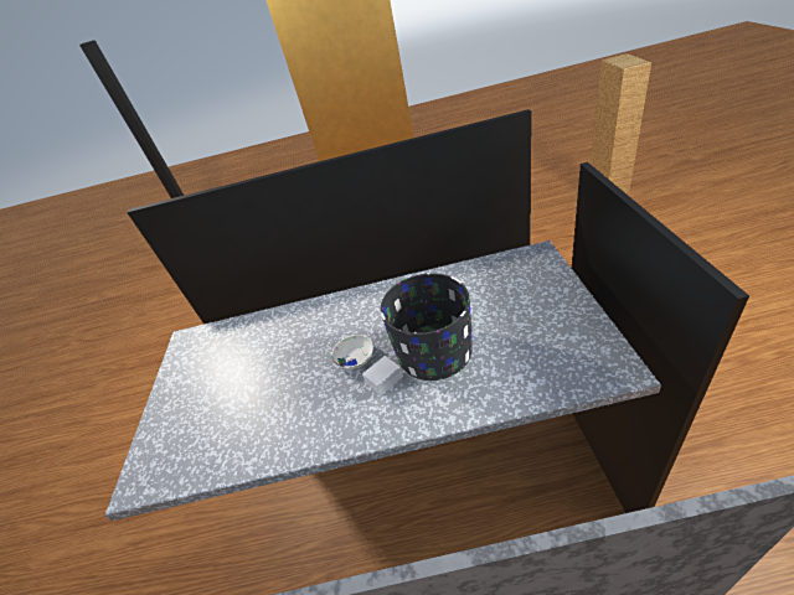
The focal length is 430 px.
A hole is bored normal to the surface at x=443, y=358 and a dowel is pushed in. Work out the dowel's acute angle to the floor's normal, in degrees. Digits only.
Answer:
87
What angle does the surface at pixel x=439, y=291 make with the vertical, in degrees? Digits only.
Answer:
2
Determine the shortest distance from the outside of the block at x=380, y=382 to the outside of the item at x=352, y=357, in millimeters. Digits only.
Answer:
32
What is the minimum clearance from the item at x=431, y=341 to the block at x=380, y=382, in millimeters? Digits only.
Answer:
9
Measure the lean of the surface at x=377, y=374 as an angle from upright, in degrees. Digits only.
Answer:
89
